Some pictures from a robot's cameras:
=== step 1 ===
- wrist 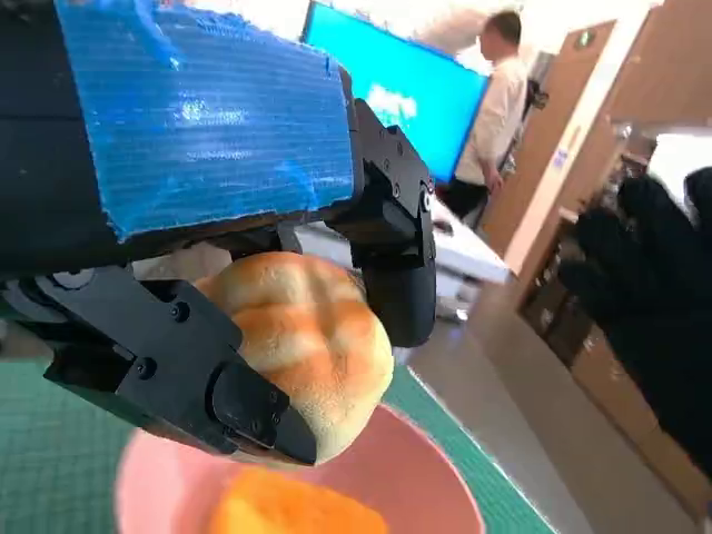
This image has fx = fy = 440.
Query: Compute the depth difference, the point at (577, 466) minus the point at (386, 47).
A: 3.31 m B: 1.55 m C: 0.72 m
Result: C: 0.72 m
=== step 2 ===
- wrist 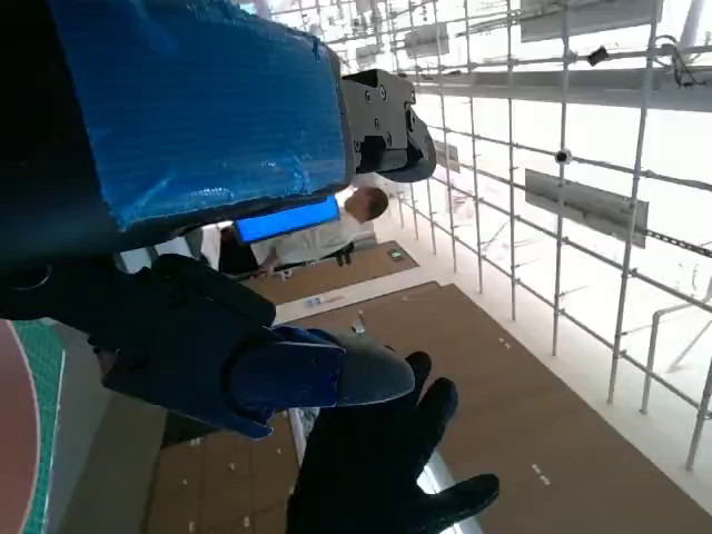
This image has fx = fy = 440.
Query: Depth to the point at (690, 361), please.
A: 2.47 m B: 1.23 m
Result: A: 2.47 m
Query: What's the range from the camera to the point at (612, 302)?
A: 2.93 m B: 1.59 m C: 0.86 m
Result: A: 2.93 m
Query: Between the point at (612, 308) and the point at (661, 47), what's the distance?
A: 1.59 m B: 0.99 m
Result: A: 1.59 m
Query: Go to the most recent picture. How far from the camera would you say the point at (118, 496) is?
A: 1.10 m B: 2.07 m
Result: B: 2.07 m
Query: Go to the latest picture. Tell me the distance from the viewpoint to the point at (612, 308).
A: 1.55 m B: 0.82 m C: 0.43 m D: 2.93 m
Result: D: 2.93 m
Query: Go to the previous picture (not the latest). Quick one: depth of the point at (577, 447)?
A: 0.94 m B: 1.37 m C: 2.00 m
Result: C: 2.00 m
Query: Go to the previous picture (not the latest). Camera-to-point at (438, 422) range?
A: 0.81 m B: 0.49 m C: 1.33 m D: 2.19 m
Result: B: 0.49 m
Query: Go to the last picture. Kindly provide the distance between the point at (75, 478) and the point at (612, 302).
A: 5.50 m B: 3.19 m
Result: B: 3.19 m
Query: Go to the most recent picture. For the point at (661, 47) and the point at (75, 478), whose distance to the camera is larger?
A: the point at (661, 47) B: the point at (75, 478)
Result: A: the point at (661, 47)
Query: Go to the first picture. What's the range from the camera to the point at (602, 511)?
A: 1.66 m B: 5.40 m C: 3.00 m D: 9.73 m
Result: A: 1.66 m
